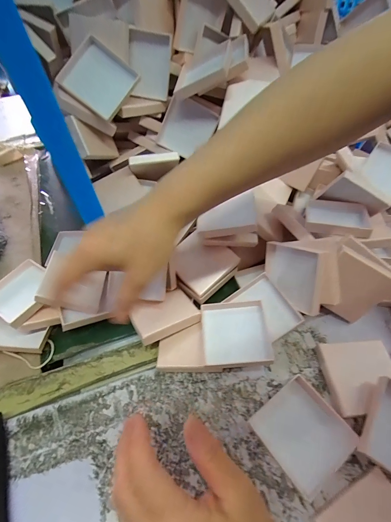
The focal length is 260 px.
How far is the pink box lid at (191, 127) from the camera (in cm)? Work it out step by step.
Opposite edges: (195, 100), (169, 150)
Physical span ≈ 8.6 cm
Span in pixels = √((195 - 169)² + (150 - 100)²) = 56 px
Distance from the camera = focal length × physical span / span in pixels = 260 × 8.6 / 56 = 39.9 cm
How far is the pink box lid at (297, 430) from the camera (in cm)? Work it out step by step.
Opposite edges: (267, 401), (335, 473)
Physical span ≈ 9.8 cm
Span in pixels = √((335 - 267)² + (473 - 401)²) = 99 px
Distance from the camera = focal length × physical span / span in pixels = 260 × 9.8 / 99 = 25.7 cm
